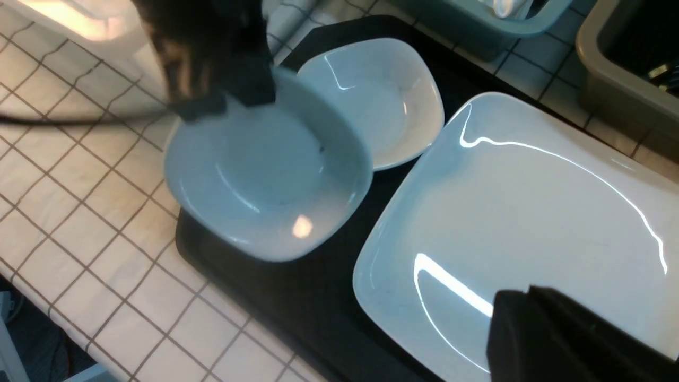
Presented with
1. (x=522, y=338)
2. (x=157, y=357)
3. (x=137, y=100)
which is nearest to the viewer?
(x=522, y=338)

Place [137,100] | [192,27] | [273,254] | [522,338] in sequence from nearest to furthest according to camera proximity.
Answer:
1. [522,338]
2. [192,27]
3. [273,254]
4. [137,100]

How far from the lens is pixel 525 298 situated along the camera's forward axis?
102 millimetres

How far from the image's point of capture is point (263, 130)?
1.054 ft

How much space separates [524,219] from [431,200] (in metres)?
0.080

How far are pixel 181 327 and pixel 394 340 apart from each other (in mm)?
173

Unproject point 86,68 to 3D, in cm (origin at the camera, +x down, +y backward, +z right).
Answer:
(-13.0, -47.9, -26.0)

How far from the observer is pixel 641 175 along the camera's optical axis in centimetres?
40.9

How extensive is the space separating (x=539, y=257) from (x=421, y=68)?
19.3cm

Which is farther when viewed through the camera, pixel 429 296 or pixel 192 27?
pixel 429 296

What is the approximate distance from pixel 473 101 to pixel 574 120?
0.101m

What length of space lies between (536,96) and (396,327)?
0.839 feet

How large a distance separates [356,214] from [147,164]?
199mm

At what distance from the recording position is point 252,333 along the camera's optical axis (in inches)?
15.36

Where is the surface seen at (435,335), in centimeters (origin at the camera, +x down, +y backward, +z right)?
(10.6, -37.6, 6.7)

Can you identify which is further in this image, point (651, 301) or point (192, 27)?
point (651, 301)

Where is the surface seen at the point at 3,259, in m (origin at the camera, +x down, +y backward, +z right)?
(0.052, -0.420, -0.301)

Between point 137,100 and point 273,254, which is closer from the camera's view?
point 273,254

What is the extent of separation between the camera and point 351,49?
1.468 feet

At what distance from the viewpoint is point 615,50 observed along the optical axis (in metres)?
0.444

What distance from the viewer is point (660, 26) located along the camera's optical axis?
1.505 feet

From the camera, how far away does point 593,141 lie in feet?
1.370

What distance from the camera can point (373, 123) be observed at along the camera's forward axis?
445 millimetres
